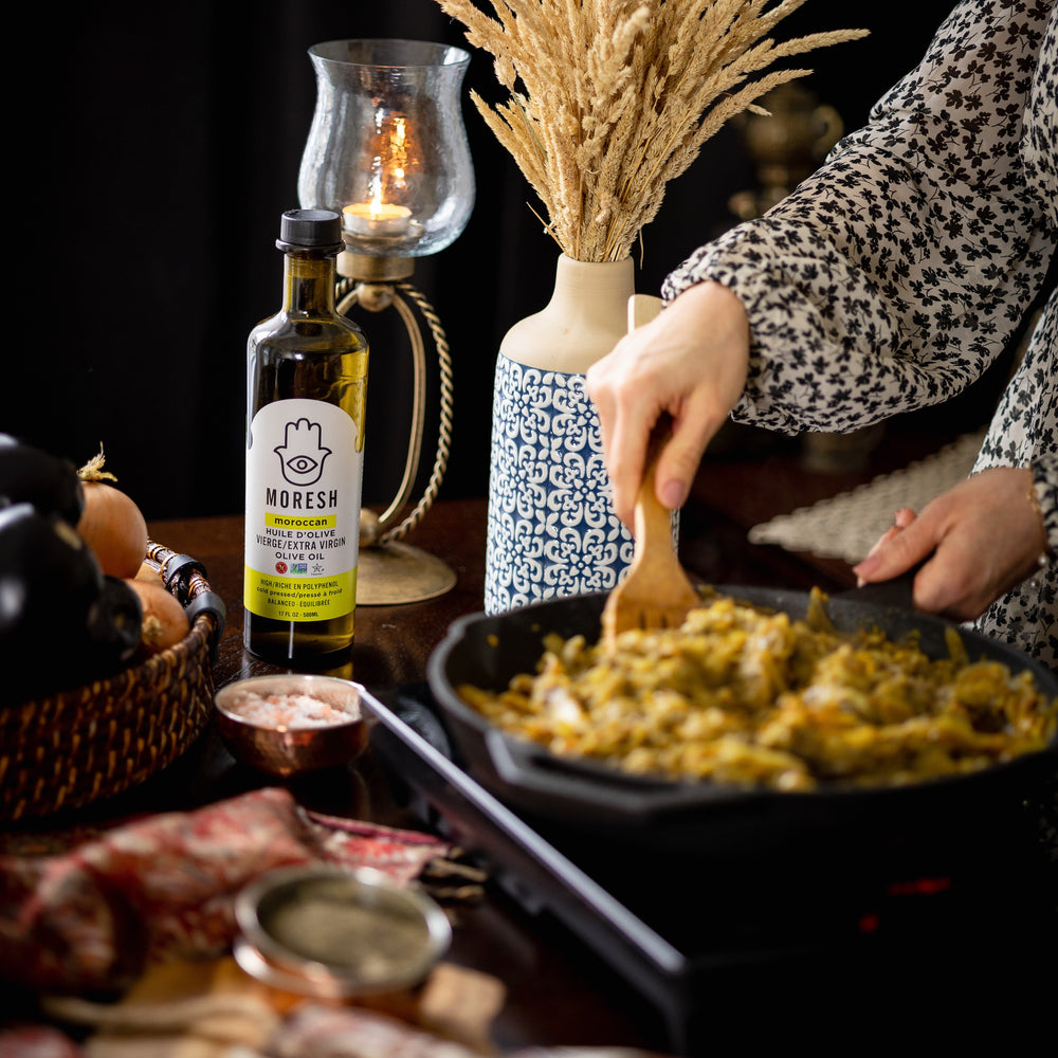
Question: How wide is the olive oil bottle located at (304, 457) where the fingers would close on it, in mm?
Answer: It measures about 69 millimeters.

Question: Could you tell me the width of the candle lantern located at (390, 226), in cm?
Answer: My estimate is 11.4 centimeters.

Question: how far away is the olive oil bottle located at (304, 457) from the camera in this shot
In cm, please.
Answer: Roughly 119.8 centimeters.

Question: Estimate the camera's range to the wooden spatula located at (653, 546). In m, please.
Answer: Around 1.113 meters.

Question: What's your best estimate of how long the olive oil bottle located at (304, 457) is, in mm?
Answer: I'd put the olive oil bottle located at (304, 457) at 276 millimeters.

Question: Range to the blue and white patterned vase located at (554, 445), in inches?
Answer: 49.3 inches from the camera.

